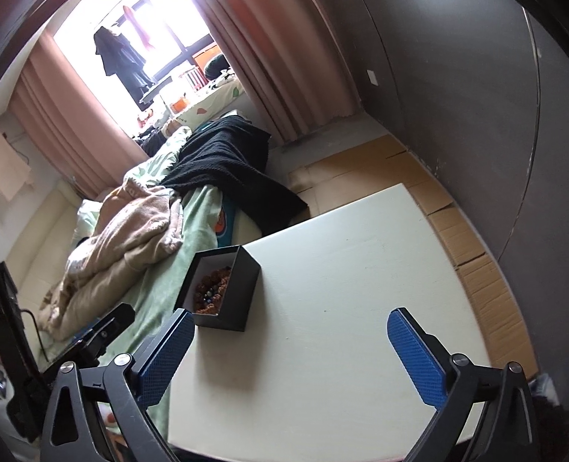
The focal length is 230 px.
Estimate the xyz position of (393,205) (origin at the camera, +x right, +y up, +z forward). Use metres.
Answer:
(0.161, 0.040, 0.316)

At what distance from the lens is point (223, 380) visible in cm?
26.0

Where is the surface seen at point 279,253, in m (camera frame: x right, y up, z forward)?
(-0.007, -0.036, 0.368)

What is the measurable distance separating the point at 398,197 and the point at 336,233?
0.365 ft

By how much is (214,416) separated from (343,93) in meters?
1.683

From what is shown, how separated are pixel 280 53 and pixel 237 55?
263 mm

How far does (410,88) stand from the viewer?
2.211 ft

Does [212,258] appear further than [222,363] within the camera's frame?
Yes

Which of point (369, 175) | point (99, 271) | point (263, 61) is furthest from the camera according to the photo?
point (263, 61)

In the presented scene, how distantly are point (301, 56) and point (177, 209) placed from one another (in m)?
1.224

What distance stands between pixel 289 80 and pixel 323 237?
4.450 ft

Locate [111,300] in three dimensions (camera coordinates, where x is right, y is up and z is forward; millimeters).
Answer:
(-523, -199, 530)

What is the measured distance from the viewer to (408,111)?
813mm

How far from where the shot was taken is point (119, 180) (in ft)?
5.484

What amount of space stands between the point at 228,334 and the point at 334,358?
164 millimetres

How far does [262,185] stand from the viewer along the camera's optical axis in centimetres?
90.0

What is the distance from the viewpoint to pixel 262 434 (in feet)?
0.621

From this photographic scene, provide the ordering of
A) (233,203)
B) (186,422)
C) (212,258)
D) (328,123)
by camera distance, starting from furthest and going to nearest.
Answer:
(328,123), (233,203), (212,258), (186,422)

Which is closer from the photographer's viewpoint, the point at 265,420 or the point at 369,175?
the point at 265,420

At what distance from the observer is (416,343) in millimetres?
73

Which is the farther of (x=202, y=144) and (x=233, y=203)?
(x=202, y=144)

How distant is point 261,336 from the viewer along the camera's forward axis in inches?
11.25

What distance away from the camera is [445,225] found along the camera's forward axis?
690 millimetres
